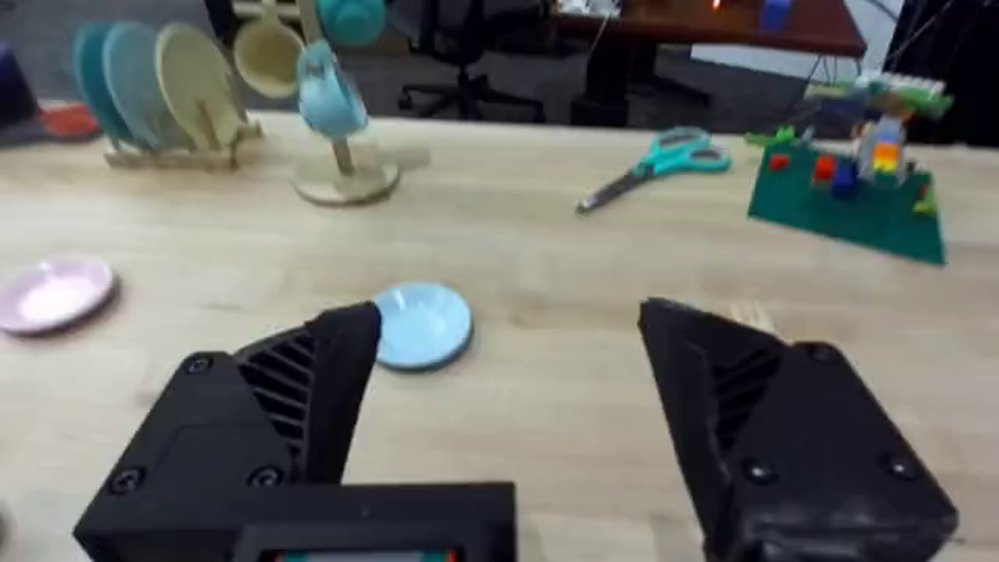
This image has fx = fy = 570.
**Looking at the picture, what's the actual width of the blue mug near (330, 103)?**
4.6 centimeters.

